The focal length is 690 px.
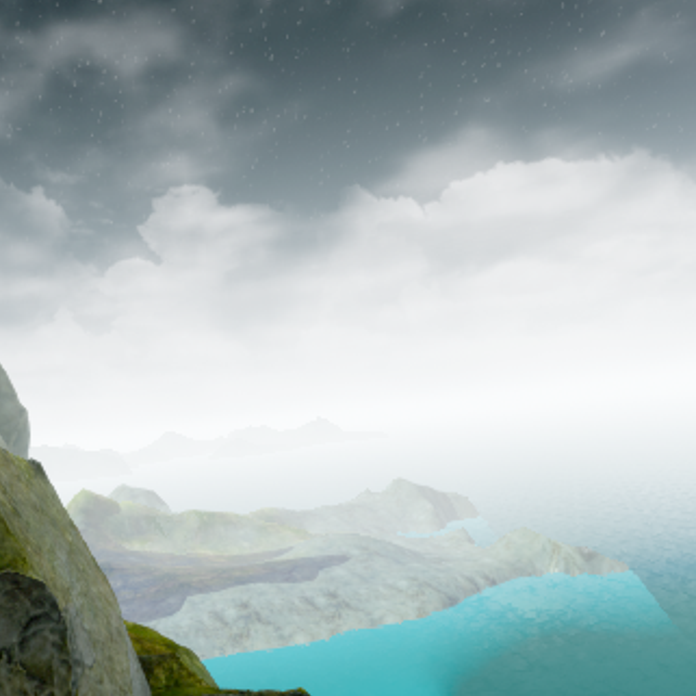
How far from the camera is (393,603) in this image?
2217 inches

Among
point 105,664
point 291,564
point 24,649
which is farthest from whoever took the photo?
point 291,564

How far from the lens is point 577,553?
6803 cm

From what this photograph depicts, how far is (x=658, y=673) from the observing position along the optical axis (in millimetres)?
59595

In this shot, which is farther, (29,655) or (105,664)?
(105,664)

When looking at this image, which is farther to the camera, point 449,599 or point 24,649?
point 449,599

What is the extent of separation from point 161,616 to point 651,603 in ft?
137

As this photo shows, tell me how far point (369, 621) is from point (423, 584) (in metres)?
7.28

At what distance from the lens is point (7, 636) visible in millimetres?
7751

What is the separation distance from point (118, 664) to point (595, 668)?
60.7 metres

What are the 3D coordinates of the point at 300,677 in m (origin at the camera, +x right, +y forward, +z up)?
(-3.52, 46.43, -22.72)

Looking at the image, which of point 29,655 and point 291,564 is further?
point 291,564

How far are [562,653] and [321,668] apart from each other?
25.1 meters

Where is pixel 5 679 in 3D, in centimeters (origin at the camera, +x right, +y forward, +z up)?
(-415, 754, -406)

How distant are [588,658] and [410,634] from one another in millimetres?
18296

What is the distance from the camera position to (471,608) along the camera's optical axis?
59.4 meters

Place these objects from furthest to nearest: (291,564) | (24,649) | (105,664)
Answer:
(291,564) → (105,664) → (24,649)

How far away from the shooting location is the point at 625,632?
2465 inches

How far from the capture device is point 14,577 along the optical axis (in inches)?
309

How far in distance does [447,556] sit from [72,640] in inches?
2643

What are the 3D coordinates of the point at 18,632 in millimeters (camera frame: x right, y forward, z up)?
(-4140, 7874, -3593)

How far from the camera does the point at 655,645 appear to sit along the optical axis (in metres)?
61.5

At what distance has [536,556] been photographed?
68206 millimetres
